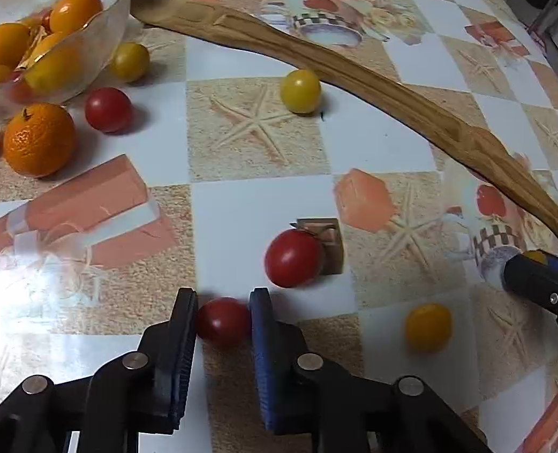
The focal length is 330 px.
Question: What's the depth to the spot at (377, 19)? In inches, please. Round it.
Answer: The depth is 8 inches.

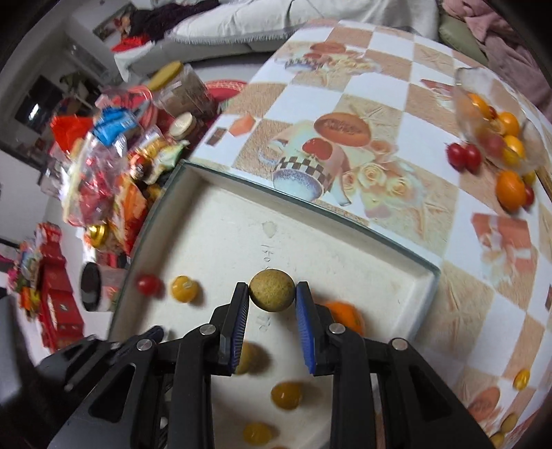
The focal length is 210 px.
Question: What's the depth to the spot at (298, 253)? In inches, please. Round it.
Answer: The depth is 6 inches.

